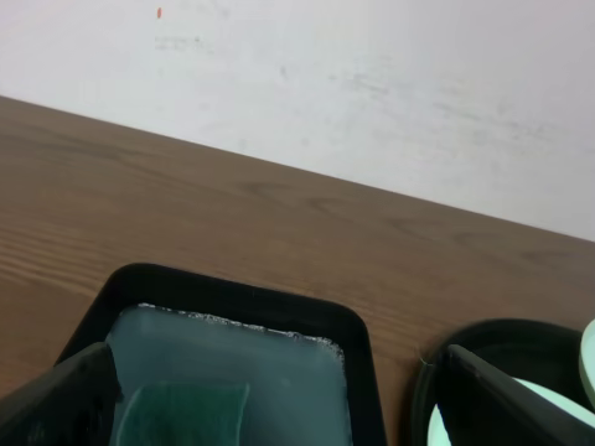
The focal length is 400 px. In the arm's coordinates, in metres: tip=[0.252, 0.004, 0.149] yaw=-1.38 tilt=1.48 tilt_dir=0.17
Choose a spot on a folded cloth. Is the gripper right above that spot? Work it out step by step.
Folded cloth: pixel (181, 415)
Spot straight below the gripper: below the image
Error right in the image ≈ -0.021 m
Error up in the image ≈ 0.070 m
Image right, in the arm's axes = (cos(yaw), sin(yaw)) = (cos(-1.38), sin(-1.38)) = (0.190, -0.982)
Image up, in the arm's axes = (-sin(yaw), cos(yaw)) = (0.982, 0.190)
Move = error right · image right + error up · image up = -0.021 · (0.190, -0.982) + 0.070 · (0.982, 0.190) = (0.065, 0.034) m
Goal = tip + move = (0.252, 0.004) + (0.065, 0.034) = (0.317, 0.038) m
Length of the move = √(0.065² + 0.034²) = 0.073 m
Lined up (within 0.02 m)? 0.073 ≥ 0.02, so no
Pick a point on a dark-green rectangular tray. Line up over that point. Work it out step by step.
Dark-green rectangular tray: pixel (238, 311)
Spot straight below the gripper: below the image
Error right in the image ≈ 0.005 m
Error up in the image ≈ 0.168 m
Image right, in the arm's axes = (cos(yaw), sin(yaw)) = (cos(-1.38), sin(-1.38)) = (0.190, -0.982)
Image up, in the arm's axes = (-sin(yaw), cos(yaw)) = (0.982, 0.190)
Move = error right · image right + error up · image up = 0.005 · (0.190, -0.982) + 0.168 · (0.982, 0.190) = (0.166, 0.027) m
Goal = tip + move = (0.252, 0.004) + (0.166, 0.027) = (0.418, 0.031) m
Length of the move = √(0.166² + 0.027²) = 0.168 m
Already lined up (within 0.02 m)? 0.168 ≥ 0.02, so no
